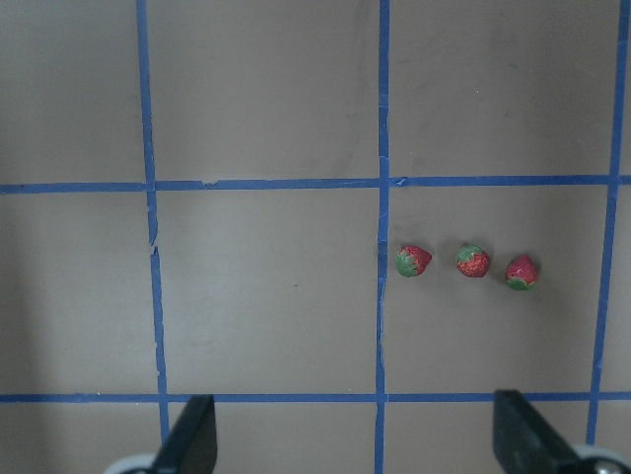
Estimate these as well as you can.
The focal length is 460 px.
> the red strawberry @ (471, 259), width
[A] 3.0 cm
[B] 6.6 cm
A
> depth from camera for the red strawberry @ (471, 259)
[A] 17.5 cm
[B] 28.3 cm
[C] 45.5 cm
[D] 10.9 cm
C
